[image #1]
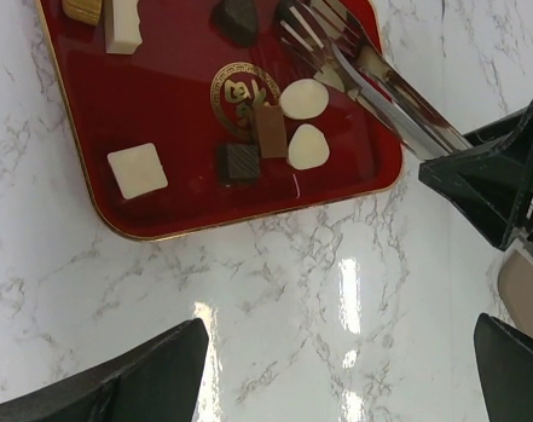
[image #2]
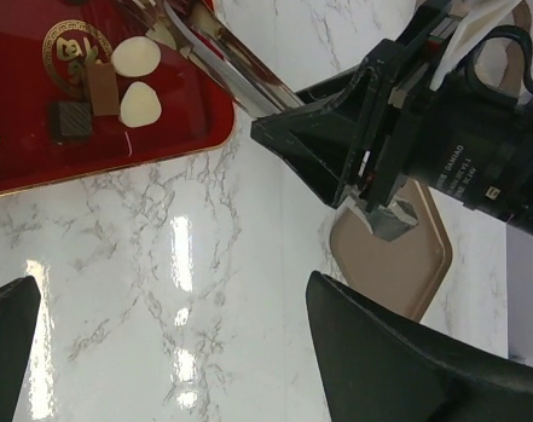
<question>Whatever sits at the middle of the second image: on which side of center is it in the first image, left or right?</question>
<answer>Right.</answer>
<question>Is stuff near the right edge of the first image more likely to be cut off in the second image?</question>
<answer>No.</answer>
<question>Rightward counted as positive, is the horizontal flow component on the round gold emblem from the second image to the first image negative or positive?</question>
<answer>Positive.</answer>
